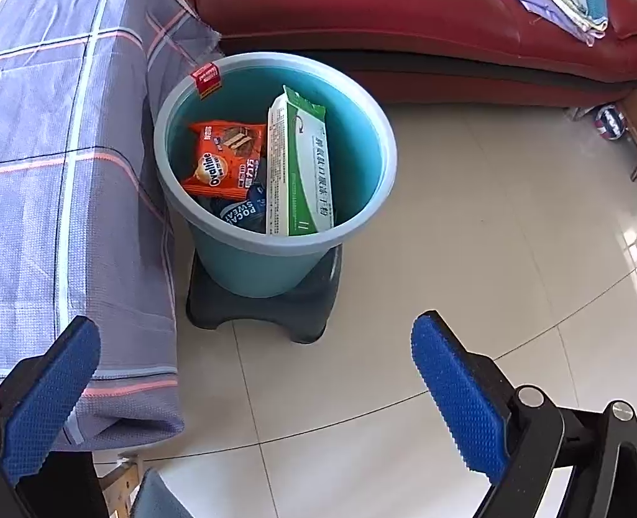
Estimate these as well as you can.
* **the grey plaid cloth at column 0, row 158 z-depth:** 20.9 centimeters.
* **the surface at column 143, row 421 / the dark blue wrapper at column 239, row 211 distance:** 21.9 centimeters.
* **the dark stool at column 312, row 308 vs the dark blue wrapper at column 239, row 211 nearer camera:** The dark blue wrapper.
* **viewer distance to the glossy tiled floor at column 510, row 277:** 87.9 centimeters.
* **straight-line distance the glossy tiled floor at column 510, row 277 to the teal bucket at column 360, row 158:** 66.2 centimeters.
